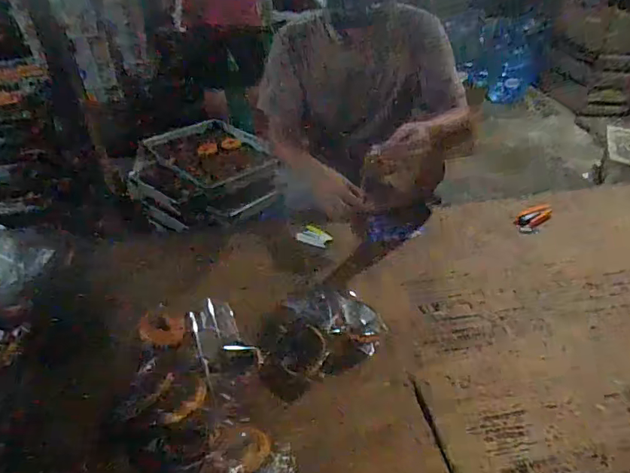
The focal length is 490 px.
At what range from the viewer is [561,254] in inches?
41.03

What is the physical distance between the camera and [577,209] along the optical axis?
3.809 feet

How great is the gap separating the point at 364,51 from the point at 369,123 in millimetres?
181

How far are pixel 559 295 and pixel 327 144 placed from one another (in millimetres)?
689

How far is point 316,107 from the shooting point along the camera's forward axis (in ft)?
4.291

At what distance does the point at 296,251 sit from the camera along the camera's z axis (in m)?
1.127

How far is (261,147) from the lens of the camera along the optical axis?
1.302 meters

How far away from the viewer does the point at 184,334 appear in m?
0.933

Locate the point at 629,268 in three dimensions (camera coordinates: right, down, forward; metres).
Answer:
(0.649, 0.066, 1.010)

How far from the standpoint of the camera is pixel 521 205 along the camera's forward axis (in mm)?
1225

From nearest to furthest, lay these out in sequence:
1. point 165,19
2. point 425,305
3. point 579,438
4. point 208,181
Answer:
point 579,438
point 425,305
point 165,19
point 208,181

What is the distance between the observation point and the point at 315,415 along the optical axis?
0.781 metres

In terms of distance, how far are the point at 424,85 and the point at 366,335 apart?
0.708 meters

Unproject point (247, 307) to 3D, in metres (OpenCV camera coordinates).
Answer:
(-0.127, 0.133, 0.913)

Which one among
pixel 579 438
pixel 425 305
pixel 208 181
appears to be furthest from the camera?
pixel 208 181

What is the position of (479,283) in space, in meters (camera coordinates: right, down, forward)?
(0.336, 0.096, 0.997)

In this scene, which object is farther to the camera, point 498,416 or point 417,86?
point 417,86

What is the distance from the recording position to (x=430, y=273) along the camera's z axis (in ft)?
3.372

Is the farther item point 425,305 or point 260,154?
point 260,154

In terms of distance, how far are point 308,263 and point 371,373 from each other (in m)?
0.343

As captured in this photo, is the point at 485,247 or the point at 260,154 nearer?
the point at 485,247

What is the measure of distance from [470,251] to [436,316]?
21.3 cm

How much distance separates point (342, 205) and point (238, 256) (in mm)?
264
